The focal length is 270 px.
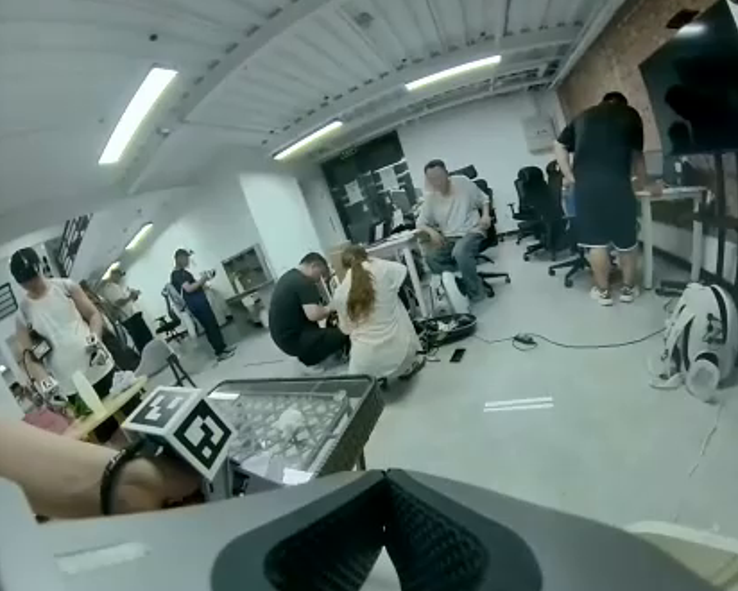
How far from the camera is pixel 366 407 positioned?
1.573 feet

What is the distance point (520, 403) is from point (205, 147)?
178.47 inches

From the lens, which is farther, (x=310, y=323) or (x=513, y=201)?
(x=513, y=201)

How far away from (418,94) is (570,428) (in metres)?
4.64

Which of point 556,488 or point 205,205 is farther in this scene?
point 205,205

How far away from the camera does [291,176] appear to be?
188.57 inches

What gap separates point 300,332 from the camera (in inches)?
78.31

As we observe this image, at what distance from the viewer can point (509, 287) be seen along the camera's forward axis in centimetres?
246.9

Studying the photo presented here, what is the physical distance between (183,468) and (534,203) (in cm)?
274.3

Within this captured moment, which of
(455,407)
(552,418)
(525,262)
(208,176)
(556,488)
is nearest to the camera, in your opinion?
(556,488)

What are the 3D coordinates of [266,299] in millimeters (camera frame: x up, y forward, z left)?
(-45, 4228, 1640)

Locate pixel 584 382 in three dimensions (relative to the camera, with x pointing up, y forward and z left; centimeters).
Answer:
(-38.5, 103.3, -103.7)

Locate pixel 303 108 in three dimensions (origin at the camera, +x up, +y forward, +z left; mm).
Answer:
(2662, 3534, 931)

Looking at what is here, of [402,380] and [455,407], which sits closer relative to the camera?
[455,407]

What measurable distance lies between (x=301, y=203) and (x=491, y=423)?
15.890 feet

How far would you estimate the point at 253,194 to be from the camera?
405.9cm

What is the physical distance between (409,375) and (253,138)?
13.569 feet

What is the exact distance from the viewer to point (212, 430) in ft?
0.74

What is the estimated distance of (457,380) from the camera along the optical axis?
1.44 meters

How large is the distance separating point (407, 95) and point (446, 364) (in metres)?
4.14

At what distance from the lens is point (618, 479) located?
562mm

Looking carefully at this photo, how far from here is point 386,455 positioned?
1.10 metres

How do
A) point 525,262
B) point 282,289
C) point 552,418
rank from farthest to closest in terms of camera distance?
1. point 525,262
2. point 282,289
3. point 552,418
